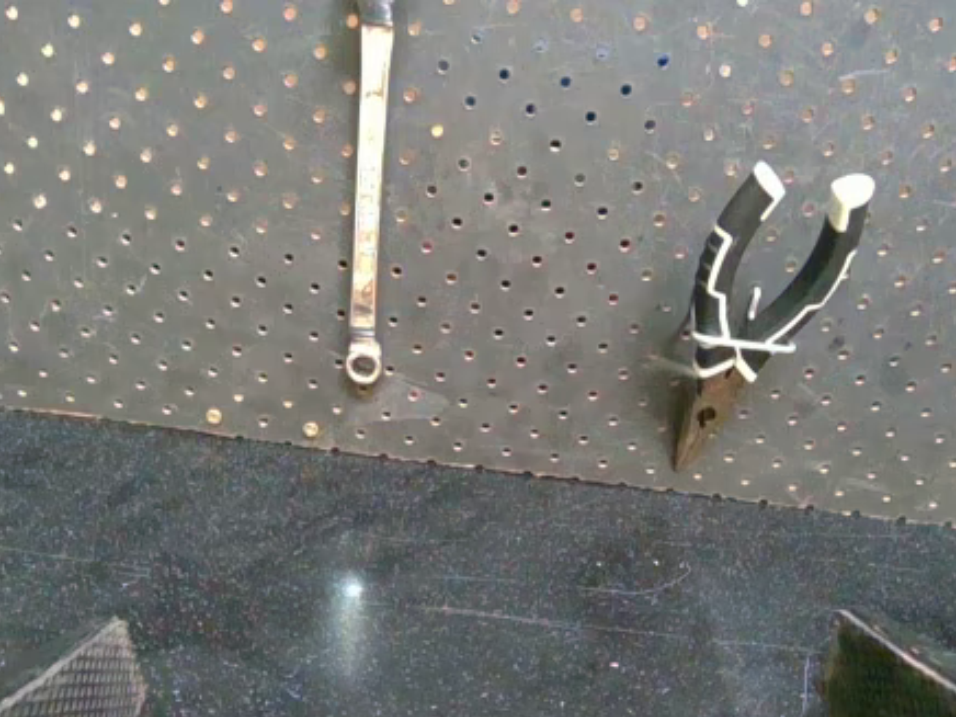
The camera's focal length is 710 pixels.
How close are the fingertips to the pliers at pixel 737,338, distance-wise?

Measured from the fingertips, the pliers at pixel 737,338 is 0.260 m away.

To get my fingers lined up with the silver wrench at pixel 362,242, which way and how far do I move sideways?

To line the gripper up with the silver wrench at pixel 362,242, it needs to move 0.062 m left.

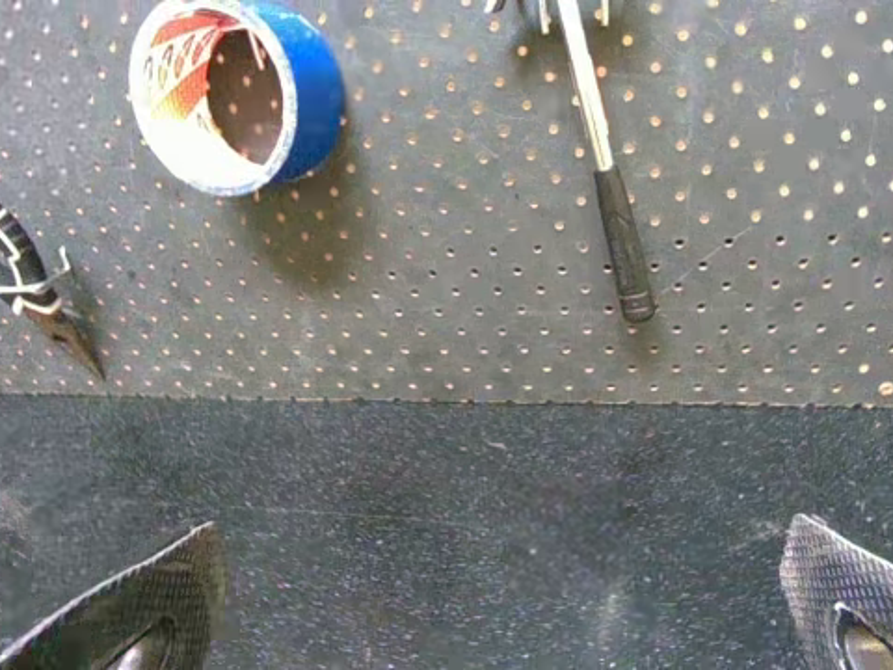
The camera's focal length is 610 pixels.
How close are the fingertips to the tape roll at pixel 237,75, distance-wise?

Measured from the fingertips, the tape roll at pixel 237,75 is 0.326 m away.

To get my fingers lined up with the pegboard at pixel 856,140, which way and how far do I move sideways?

To line the gripper up with the pegboard at pixel 856,140, it needs to move 0.164 m right.

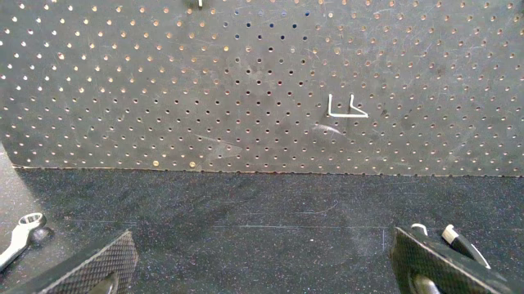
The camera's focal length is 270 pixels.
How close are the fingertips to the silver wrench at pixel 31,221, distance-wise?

Measured from the fingertips, the silver wrench at pixel 31,221 is 0.328 m away.

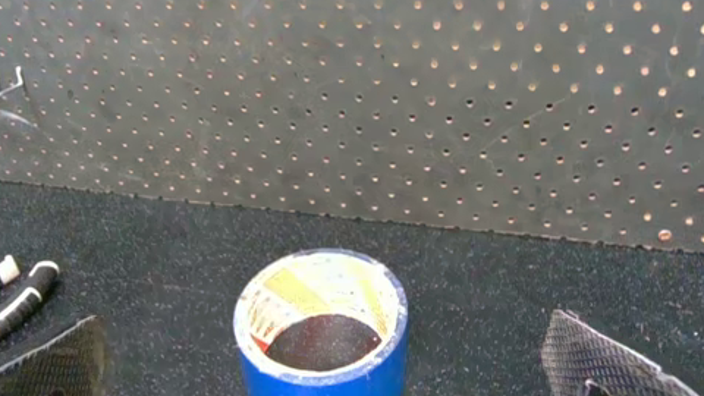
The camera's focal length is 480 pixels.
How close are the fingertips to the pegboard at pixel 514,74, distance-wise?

Measured from the fingertips, the pegboard at pixel 514,74 is 0.266 m away.

